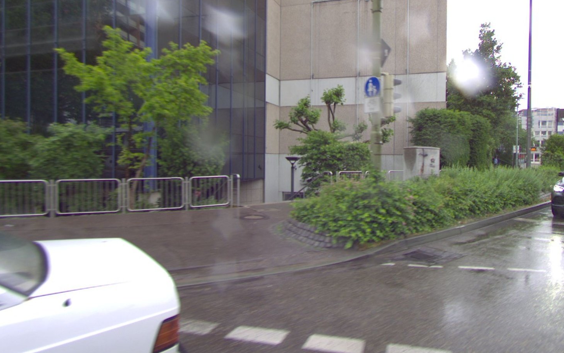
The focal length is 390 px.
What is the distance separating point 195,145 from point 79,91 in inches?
120

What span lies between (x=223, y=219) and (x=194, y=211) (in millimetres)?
1659

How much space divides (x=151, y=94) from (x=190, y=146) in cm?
168

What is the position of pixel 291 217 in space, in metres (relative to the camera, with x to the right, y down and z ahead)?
(0.21, 0.79, 7.83)

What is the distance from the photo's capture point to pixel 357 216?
22.4 ft

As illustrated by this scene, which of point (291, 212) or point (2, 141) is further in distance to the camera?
point (2, 141)

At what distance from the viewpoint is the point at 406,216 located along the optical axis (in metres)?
7.45

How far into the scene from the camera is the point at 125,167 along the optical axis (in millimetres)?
11714

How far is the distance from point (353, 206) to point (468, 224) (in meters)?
2.98

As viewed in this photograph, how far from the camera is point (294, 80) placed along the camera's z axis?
24699 millimetres

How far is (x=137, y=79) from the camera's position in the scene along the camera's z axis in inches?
387

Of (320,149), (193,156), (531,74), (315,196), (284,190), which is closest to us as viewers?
(315,196)

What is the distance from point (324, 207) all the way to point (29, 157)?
302 inches

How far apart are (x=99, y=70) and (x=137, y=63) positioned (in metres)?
1.03

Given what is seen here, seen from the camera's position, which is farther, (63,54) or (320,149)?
(320,149)

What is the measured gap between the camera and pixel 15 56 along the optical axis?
1633cm

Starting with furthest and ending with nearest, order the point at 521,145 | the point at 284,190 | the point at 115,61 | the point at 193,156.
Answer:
the point at 521,145 > the point at 284,190 > the point at 193,156 > the point at 115,61

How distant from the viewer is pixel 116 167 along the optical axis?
1187cm

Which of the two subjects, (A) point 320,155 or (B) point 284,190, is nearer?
(A) point 320,155

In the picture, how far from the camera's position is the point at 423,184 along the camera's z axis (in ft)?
27.2

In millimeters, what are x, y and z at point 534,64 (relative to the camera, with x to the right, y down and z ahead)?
(13303, -5657, 19153)

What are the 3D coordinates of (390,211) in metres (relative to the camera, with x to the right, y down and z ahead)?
(2.00, 0.62, 7.01)

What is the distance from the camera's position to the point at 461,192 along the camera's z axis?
901 centimetres
